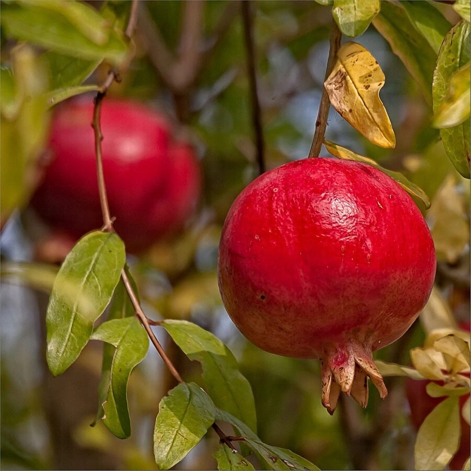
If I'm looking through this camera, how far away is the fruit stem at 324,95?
approximately 434 millimeters
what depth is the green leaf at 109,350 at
approximately 474 millimeters
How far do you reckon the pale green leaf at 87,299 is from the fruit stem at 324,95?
approximately 117 millimeters
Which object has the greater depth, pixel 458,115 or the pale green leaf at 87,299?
the pale green leaf at 87,299
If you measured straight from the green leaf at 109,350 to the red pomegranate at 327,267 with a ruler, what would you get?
approximately 122 millimeters
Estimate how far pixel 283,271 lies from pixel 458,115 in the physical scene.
approximately 79 millimeters
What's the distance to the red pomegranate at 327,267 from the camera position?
approximately 393 millimeters
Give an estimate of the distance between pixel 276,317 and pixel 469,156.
approximately 94 millimeters
